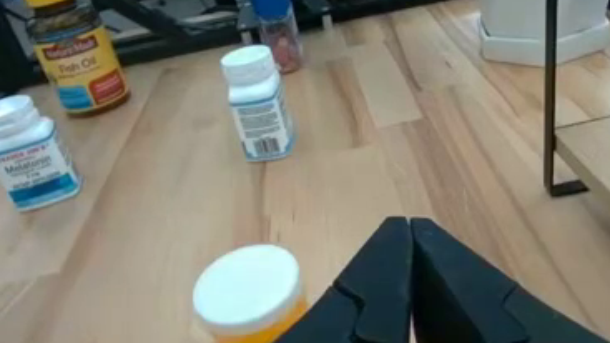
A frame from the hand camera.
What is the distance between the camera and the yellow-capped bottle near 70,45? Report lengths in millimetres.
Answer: Maybe 565 mm.
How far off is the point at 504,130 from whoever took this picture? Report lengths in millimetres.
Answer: Approximately 401 mm.
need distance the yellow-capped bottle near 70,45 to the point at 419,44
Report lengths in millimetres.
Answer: Estimated: 368 mm.
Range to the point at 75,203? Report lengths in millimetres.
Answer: It's 452 mm away.
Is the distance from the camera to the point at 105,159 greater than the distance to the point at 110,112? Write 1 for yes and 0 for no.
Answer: 0
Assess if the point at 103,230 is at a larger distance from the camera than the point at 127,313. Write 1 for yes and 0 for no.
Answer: 1
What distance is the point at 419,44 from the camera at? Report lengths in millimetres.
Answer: It's roughly 591 mm from the lens.
